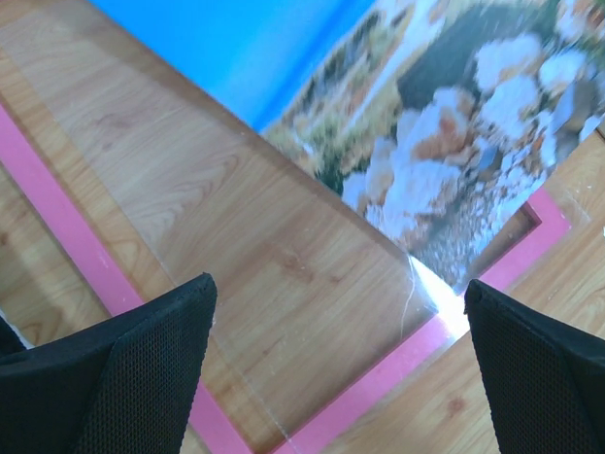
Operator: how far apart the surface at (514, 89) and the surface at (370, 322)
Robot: ~8.0 in
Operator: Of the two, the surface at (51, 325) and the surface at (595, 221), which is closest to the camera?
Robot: the surface at (51, 325)
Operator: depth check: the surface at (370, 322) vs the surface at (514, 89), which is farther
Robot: the surface at (370, 322)
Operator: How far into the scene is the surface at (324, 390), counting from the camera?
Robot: ~12.5 in
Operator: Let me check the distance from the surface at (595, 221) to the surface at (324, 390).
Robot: ~11.4 in
